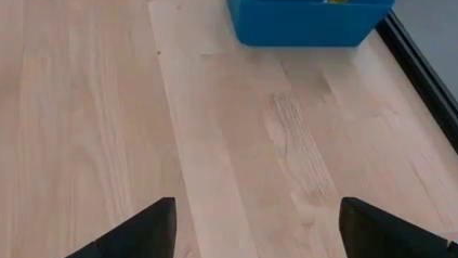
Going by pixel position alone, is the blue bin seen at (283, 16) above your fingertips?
Yes.
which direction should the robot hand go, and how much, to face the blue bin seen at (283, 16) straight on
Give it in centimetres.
5.5 centimeters to the right and 5.8 centimeters up in the gripper's frame.
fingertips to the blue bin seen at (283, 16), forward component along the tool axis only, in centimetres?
That'd be 31.6 centimeters.
